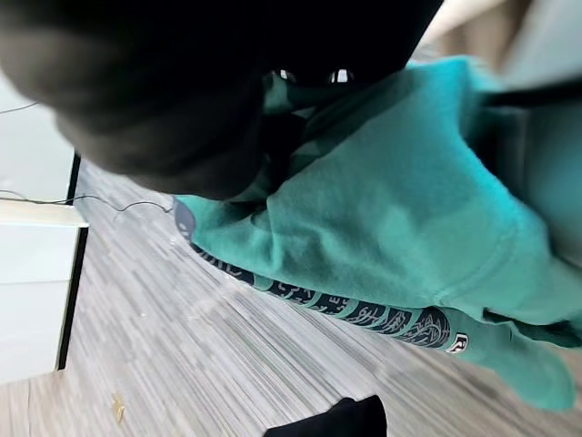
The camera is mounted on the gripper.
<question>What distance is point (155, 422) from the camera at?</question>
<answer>The camera is 111.1 cm from point (155, 422).</answer>
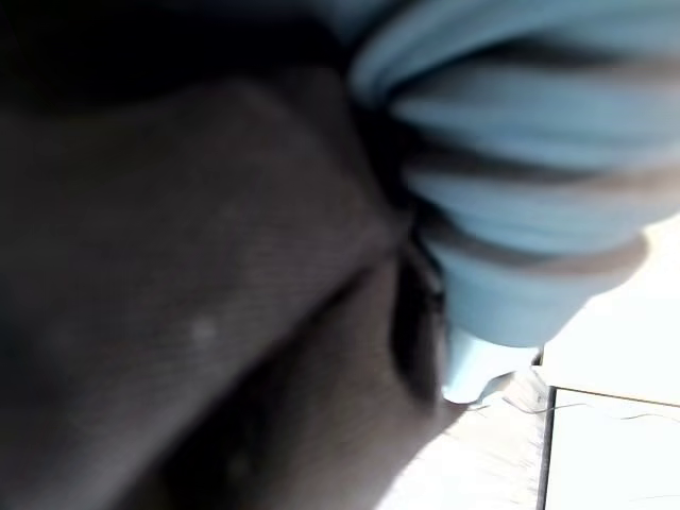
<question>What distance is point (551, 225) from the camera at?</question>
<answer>The camera is 7.1 cm from point (551, 225).</answer>
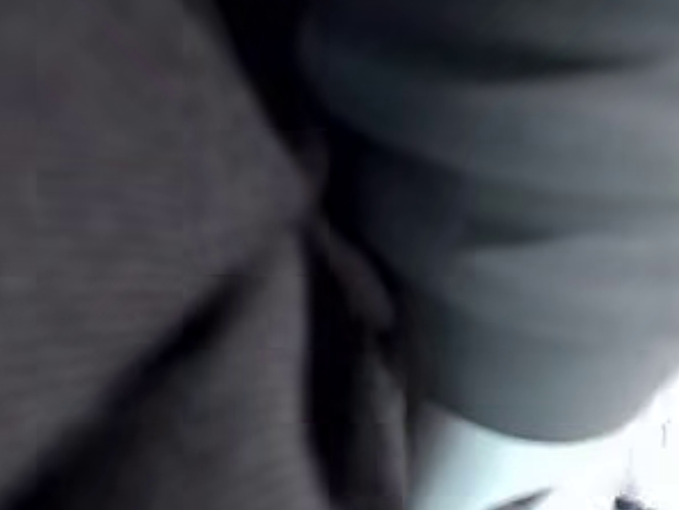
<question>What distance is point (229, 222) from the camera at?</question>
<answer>The camera is 6.4 cm from point (229, 222).</answer>
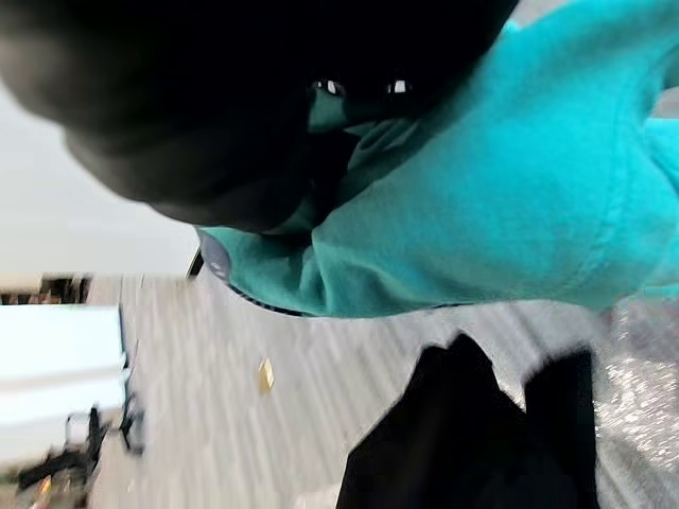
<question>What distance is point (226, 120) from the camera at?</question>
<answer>The camera is 6.2 cm from point (226, 120).</answer>
